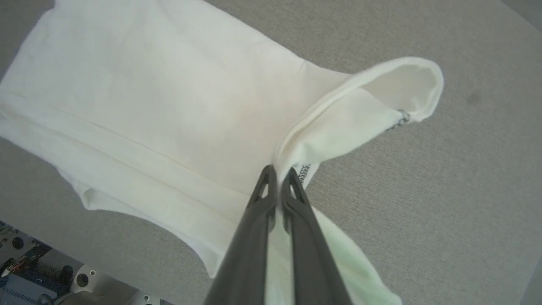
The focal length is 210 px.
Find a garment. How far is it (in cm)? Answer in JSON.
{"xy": [159, 100], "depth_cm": 17.7}
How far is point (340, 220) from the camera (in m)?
0.192
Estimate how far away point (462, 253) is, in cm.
20.3
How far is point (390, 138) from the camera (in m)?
0.198
